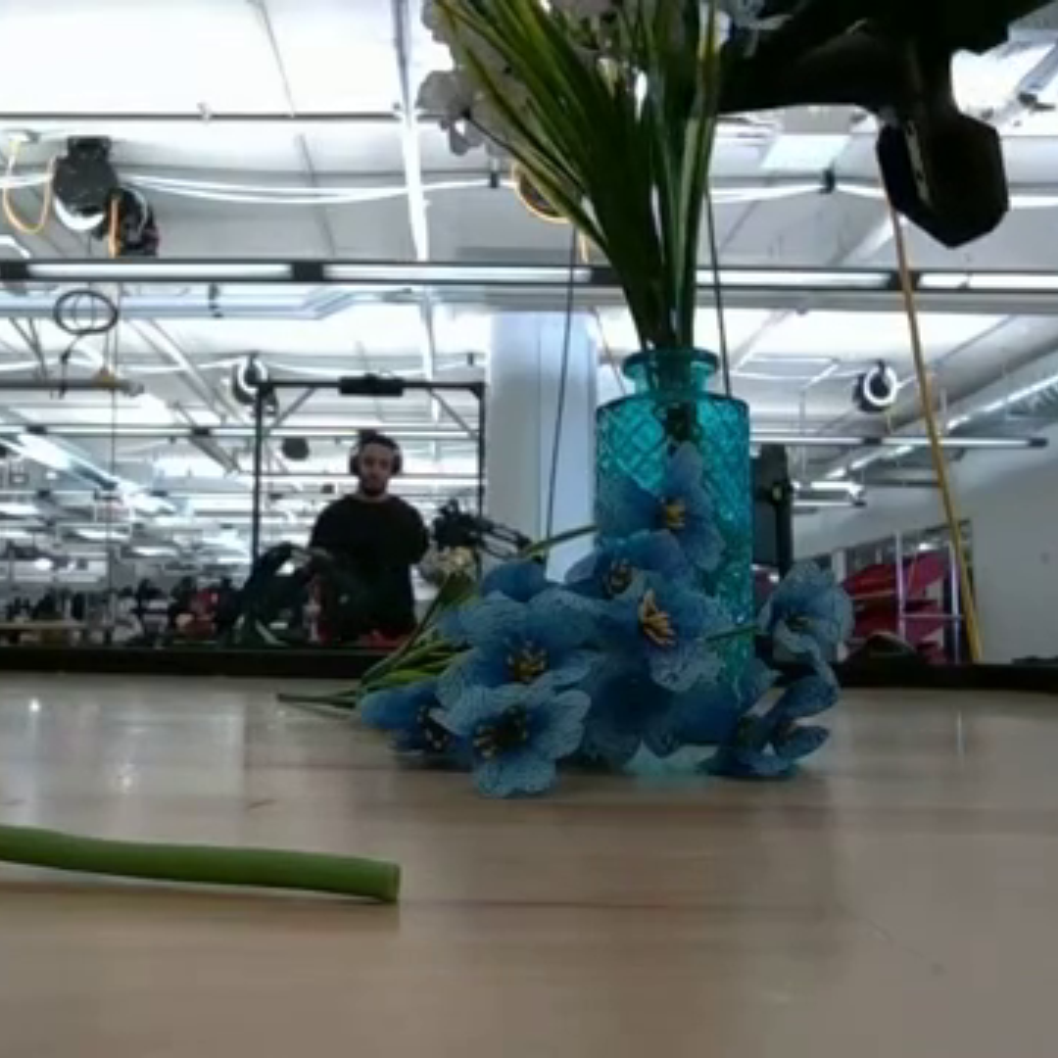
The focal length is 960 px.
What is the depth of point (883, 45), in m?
0.331
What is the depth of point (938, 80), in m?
0.344
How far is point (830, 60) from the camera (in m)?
0.338
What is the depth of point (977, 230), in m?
0.364
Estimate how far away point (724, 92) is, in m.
0.350
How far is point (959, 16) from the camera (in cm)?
33.1
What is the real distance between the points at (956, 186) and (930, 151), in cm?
2.7
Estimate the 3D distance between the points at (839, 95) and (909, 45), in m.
0.034
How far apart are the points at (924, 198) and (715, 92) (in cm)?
10.6
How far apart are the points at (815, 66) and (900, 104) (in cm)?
3.3
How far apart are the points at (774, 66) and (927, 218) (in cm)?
9.0
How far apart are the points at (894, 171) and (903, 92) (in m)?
0.077
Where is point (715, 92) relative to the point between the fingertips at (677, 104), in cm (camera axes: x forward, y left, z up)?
-1.1, -1.1, -0.1
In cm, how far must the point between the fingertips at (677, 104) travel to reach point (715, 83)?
1.7
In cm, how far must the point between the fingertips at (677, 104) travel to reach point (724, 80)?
2.0
